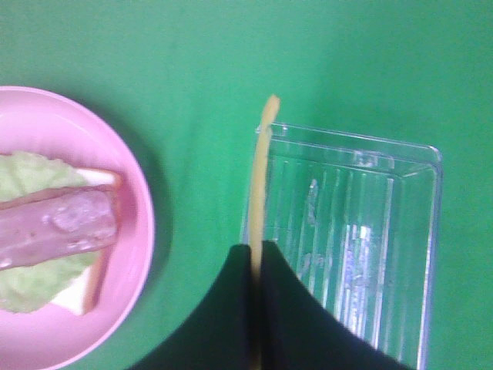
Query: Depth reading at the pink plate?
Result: Approx. 30.8 centimetres.
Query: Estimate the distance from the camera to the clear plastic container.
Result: Approx. 31.8 centimetres.
